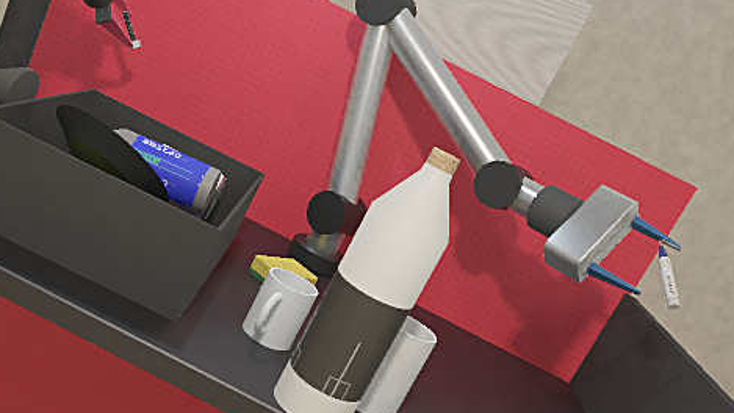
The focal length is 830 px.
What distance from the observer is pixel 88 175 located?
2.927 ft

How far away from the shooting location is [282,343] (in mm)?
994

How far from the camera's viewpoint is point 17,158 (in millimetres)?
888

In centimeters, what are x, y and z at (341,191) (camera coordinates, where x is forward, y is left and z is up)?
(136.2, 4.2, 2.4)

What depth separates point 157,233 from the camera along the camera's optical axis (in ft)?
2.969

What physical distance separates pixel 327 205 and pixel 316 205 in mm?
21

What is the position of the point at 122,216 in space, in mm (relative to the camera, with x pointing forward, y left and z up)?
(901, 271, -11)

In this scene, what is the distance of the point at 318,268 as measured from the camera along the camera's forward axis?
136.2cm

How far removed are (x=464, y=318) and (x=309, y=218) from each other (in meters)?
0.370

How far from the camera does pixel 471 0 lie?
2625 millimetres

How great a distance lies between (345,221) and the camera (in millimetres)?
1346

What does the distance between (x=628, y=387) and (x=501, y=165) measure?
0.389 m

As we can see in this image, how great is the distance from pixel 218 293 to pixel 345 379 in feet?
0.964

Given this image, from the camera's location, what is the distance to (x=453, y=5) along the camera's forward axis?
2.630 metres

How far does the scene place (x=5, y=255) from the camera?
866 millimetres

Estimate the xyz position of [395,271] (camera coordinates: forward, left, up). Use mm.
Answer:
(818, -27, -64)
